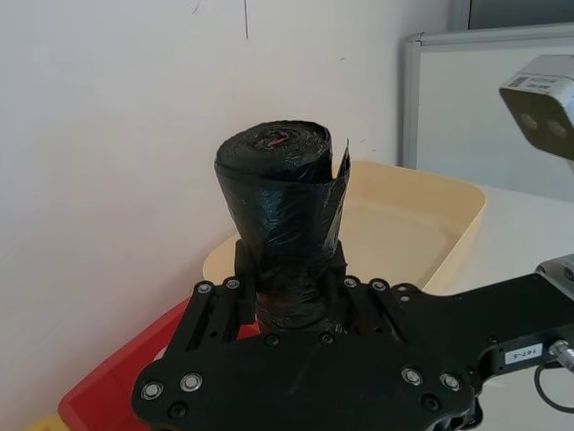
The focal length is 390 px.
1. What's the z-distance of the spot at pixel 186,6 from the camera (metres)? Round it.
Depth: 0.41 m.
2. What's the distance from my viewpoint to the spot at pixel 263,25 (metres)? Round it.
Somewhere near 0.50 m.
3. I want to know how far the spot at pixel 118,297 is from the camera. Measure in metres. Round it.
Approximately 0.43 m.
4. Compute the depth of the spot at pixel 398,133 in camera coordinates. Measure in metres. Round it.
Depth: 0.89 m.
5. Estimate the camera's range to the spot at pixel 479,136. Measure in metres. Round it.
0.81 m from the camera.
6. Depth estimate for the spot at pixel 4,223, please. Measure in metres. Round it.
Depth: 0.33 m.
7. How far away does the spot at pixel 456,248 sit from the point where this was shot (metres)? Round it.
The camera is 0.49 m from the spot at pixel 456,248.
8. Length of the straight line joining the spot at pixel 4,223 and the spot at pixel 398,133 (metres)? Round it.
Close to 0.78 m.
